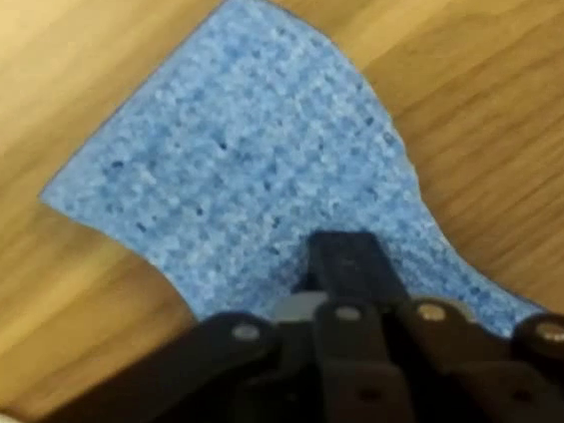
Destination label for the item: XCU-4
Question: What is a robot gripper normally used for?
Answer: It is used for grasping and moving objects.

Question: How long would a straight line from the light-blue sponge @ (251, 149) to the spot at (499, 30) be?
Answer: around 2.7 in

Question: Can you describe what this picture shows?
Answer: A black robotic gripper is over a speckled blue piece of cloth or sponge-like material lying on a wood-grain surface.

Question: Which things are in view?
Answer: A black gripper, a speckled blue cloth-like piece and a wood-grain surface are in view.

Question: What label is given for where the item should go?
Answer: The item should go to XCU-4.

